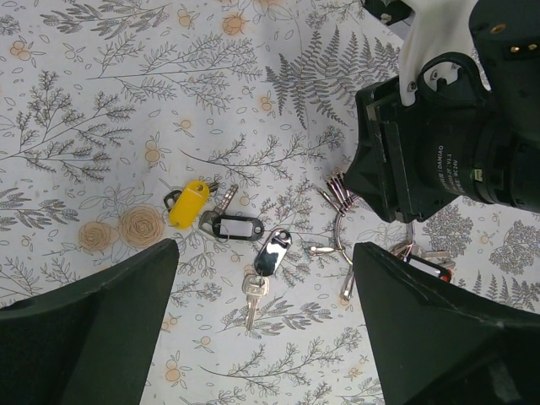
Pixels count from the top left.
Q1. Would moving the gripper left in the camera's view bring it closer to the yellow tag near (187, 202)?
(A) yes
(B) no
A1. A

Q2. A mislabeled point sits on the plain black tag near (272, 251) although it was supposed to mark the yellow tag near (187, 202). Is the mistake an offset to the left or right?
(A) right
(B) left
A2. A

